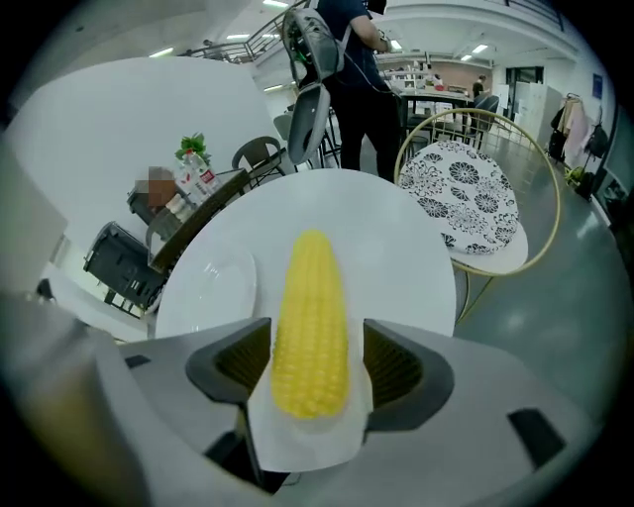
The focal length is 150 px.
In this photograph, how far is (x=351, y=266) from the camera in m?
0.161

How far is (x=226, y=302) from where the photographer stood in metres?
0.182

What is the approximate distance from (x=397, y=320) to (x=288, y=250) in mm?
156

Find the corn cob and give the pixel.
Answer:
(312, 322)

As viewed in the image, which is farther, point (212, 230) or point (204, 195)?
point (204, 195)

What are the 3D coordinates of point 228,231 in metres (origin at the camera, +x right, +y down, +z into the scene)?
(-0.187, -0.038, 0.293)

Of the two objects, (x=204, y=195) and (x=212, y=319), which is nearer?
(x=212, y=319)

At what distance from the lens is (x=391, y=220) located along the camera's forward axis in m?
0.181

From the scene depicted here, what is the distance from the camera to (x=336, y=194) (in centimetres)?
25.0

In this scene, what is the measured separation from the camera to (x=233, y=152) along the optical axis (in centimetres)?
213.8

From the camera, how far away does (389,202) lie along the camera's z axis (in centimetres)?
20.0

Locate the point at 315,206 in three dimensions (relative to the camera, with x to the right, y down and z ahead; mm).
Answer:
(0, -72, 249)

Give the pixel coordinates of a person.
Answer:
(347, 60)

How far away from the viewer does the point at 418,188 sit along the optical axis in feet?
1.333

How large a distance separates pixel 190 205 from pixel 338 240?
2.691 ft

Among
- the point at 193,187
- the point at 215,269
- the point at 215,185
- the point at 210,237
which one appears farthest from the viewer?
the point at 215,185

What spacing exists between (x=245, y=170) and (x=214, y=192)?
18.7 cm

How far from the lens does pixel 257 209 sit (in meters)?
0.307

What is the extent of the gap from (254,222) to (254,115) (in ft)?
11.301

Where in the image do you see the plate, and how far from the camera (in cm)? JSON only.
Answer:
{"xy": [213, 288], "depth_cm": 20.5}
